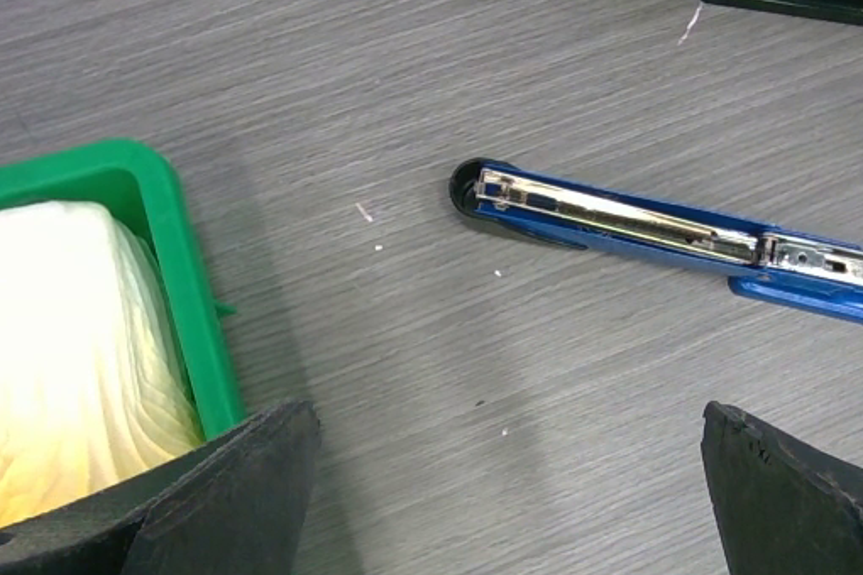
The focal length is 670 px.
1. Say how far the tool tip is from the blue stapler at (770, 264). A rough figure will do. Don't use digits.
eight inches
